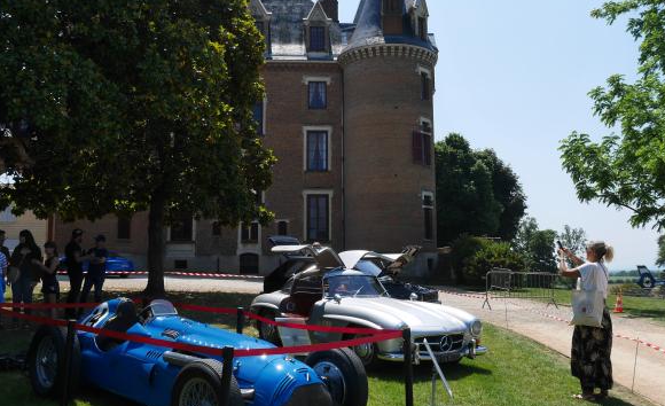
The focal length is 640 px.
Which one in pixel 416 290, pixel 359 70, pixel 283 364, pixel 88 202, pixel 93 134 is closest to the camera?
pixel 283 364

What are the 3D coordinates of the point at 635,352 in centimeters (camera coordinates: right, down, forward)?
(512, 252, 1076)

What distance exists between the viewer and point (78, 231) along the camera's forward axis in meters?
14.7

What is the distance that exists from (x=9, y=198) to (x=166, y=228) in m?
16.2

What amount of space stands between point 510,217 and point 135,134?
142 ft

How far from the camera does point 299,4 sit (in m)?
38.3

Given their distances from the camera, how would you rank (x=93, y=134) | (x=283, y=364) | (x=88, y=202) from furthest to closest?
(x=88, y=202) → (x=93, y=134) → (x=283, y=364)

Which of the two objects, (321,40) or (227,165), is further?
(321,40)

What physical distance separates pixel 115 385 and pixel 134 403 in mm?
423

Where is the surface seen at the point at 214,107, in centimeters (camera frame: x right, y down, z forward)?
(-303, -247, 1648)

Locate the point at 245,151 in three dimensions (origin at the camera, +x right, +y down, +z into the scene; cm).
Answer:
(-285, -169, 2113)

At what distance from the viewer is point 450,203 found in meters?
45.9

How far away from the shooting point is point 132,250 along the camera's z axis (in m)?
34.5

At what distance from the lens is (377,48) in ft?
110

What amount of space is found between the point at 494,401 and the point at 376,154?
2618 centimetres

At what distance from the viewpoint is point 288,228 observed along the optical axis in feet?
113

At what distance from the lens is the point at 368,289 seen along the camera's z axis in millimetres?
10703

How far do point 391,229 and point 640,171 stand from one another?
45.0 ft

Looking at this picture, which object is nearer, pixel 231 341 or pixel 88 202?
pixel 231 341

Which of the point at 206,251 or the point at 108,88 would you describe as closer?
the point at 108,88

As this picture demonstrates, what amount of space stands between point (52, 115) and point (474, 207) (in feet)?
122

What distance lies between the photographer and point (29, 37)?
12.4m

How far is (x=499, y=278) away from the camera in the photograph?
22823mm
